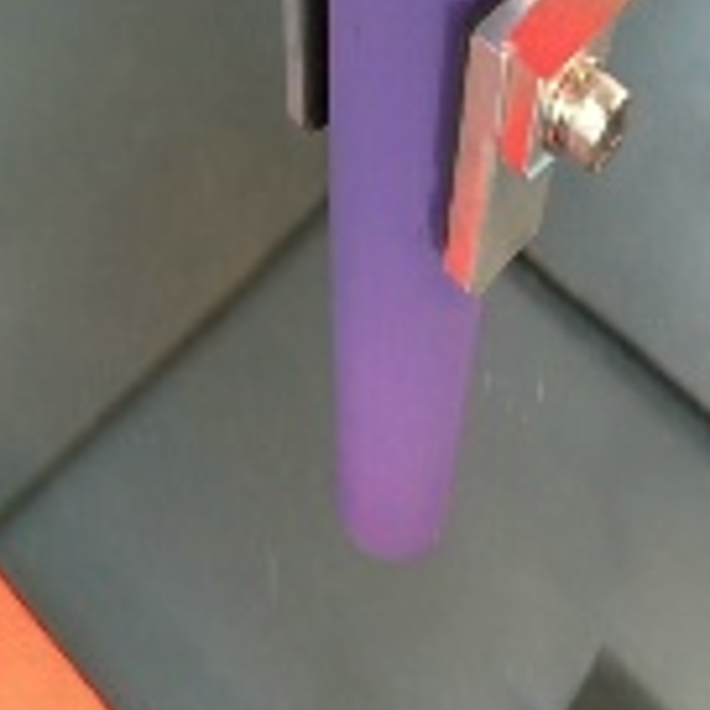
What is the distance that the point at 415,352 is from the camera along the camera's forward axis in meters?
0.175

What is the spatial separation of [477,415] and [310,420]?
0.077m

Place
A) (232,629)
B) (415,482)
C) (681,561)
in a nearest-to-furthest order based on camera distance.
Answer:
(415,482), (232,629), (681,561)

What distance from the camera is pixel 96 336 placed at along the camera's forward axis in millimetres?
356

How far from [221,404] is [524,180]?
25.6 centimetres

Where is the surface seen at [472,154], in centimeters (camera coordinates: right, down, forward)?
(1.8, -2.3, 12.6)

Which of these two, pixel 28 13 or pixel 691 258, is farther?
pixel 691 258

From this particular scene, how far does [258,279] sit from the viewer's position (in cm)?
40.5

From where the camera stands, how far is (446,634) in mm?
332

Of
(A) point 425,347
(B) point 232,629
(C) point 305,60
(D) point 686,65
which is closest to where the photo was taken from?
(C) point 305,60

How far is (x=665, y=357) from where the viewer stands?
1.255 feet

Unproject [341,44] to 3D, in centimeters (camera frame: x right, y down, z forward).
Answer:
(-0.2, -3.9, 13.7)

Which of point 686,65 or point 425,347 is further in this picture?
point 686,65

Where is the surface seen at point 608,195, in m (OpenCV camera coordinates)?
(0.122, -0.058, 0.393)

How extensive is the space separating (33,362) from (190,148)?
0.101 m

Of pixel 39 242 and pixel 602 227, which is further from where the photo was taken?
pixel 602 227

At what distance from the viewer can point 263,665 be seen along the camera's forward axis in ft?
1.058

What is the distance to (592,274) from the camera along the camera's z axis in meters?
0.398

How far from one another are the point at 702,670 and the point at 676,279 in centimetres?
13.2

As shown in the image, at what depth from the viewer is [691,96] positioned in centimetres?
37.4

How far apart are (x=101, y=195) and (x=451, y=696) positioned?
21.4 cm

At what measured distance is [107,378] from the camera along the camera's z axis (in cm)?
36.1

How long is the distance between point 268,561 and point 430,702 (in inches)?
3.07
